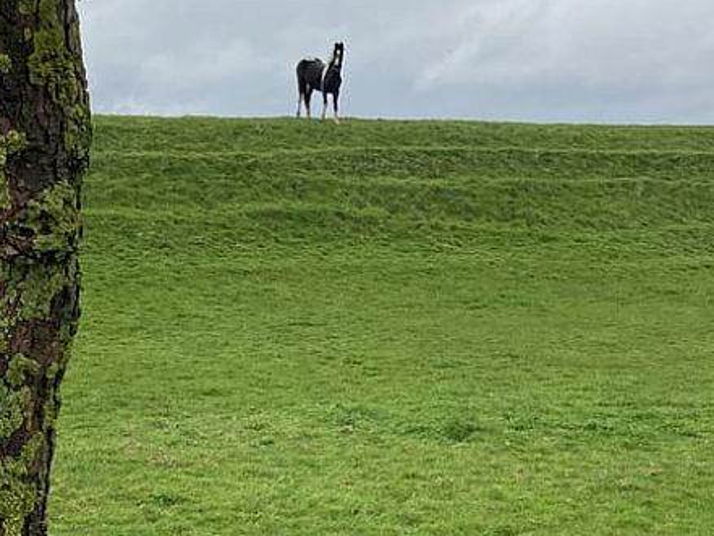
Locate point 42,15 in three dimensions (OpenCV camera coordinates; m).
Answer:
(-0.70, -0.56, 2.32)

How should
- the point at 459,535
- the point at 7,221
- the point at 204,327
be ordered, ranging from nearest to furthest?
the point at 7,221
the point at 459,535
the point at 204,327

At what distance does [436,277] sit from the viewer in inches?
840

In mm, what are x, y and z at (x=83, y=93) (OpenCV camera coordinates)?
(-638, -409, 2438)

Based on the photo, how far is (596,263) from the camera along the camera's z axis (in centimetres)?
2315

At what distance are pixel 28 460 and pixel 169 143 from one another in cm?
2638

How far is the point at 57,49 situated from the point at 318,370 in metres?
11.8

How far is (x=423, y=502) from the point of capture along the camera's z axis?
8.36 metres

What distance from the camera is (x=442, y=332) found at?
17044 mm

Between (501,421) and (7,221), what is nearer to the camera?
(7,221)

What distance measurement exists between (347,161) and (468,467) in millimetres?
19006

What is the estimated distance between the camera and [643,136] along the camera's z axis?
33560mm

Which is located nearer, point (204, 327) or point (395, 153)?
point (204, 327)

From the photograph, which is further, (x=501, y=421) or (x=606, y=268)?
(x=606, y=268)

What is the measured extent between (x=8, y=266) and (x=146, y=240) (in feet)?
66.0

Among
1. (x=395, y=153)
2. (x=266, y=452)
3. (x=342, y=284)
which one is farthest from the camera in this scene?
(x=395, y=153)

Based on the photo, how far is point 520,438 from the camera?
10.6 meters

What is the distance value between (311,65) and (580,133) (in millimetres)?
8830

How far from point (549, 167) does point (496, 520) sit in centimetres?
2246

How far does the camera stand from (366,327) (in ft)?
56.3

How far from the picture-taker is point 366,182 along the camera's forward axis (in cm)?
2661

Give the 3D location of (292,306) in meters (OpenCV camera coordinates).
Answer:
(-1.14, 0.68, 18.57)

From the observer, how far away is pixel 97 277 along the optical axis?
1941 cm
